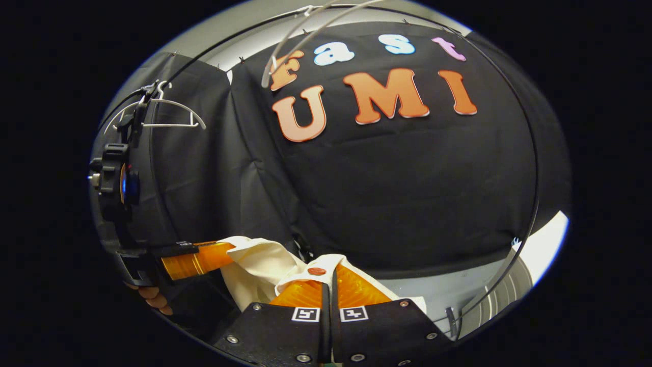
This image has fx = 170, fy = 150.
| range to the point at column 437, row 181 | 692 mm |
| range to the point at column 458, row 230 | 707 mm |
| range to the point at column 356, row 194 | 866 mm |
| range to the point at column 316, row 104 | 787 mm |
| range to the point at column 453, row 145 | 609 mm |
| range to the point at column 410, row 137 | 682 mm |
